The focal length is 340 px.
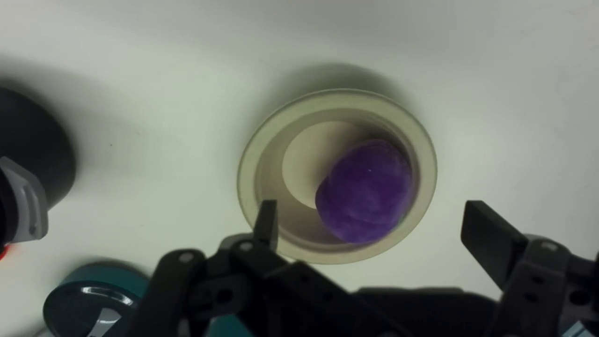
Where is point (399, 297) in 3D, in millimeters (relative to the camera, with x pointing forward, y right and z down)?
(94, 27, 35)

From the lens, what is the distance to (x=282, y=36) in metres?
0.257

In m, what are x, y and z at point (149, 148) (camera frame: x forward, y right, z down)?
(0.295, -0.130, -0.019)

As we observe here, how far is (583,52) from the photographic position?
0.265 meters

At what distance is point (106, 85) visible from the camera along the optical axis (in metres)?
0.271

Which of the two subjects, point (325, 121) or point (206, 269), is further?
point (325, 121)

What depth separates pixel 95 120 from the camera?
28.4 cm

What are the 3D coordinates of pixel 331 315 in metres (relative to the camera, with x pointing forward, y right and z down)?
(0.079, 0.007, 0.033)

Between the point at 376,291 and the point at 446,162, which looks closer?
the point at 376,291

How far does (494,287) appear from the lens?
1.210 feet

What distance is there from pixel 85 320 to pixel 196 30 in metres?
0.297

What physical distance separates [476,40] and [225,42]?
0.190m

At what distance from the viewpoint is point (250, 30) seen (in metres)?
0.255

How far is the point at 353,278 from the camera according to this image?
36.5 cm

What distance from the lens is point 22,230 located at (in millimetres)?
234

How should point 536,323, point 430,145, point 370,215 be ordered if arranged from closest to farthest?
1. point 536,323
2. point 370,215
3. point 430,145

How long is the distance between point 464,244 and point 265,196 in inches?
6.87

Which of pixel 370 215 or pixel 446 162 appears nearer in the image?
pixel 370 215

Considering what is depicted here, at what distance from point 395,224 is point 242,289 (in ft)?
0.589

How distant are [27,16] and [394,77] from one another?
0.904 feet

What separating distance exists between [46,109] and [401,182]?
0.946ft

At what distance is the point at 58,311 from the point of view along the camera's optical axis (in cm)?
33.8

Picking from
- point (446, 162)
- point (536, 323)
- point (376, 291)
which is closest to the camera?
point (536, 323)
